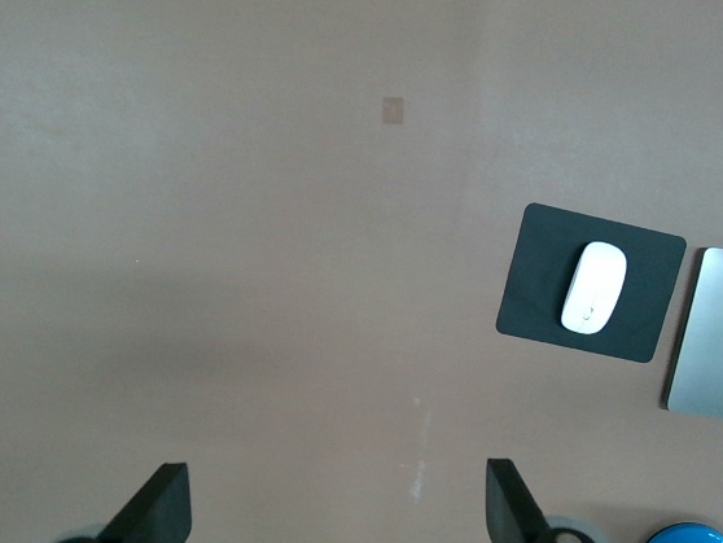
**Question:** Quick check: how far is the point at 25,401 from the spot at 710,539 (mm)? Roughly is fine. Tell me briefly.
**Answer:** Straight line: 891 mm.

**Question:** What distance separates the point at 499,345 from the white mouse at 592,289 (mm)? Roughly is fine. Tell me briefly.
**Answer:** Around 128 mm, point to point.

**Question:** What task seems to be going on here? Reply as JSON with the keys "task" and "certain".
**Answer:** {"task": "possibly picking up or moving the mouse on the desk", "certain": false}

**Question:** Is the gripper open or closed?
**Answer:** Open

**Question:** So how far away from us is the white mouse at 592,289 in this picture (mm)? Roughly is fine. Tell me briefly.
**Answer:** Depth: 587 mm.

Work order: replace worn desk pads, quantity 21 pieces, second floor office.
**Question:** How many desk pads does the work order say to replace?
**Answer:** 21 pieces

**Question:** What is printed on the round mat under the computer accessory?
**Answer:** The mat isn't round; it's rectangular and plain.

